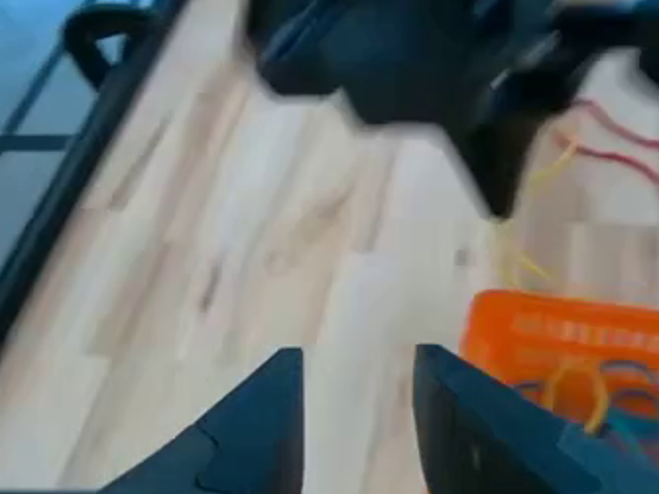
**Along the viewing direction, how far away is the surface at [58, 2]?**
Close to 2668 millimeters.

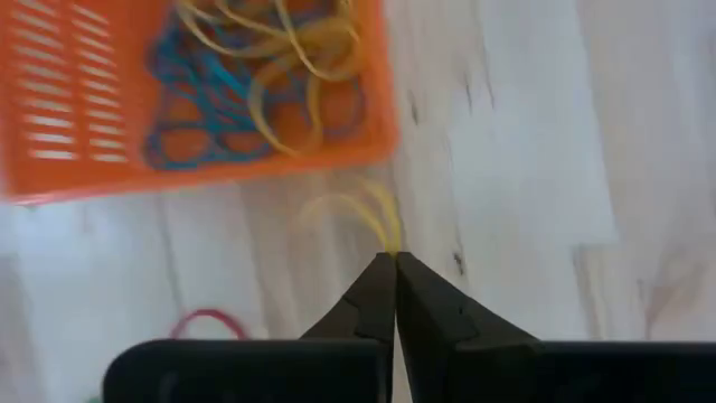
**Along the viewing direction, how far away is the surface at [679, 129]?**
Close to 159 millimeters.

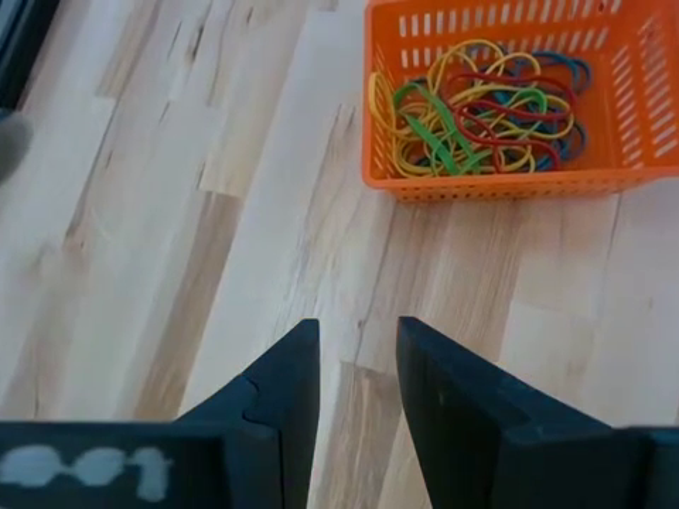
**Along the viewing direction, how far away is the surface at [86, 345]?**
Close to 304 millimeters.

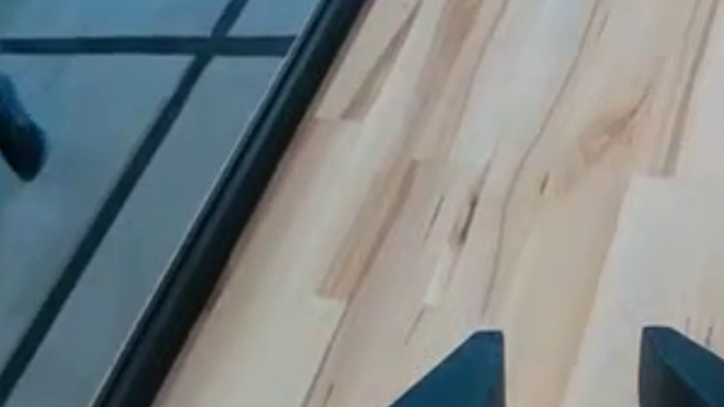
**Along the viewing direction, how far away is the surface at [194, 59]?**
Close to 2406 millimeters.

